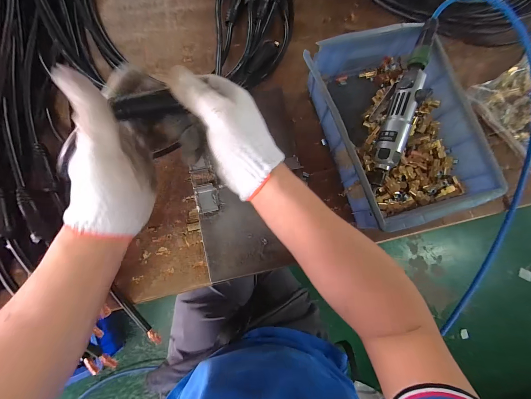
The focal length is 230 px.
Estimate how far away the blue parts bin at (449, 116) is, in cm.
37.5
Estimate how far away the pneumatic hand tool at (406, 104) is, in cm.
35.9
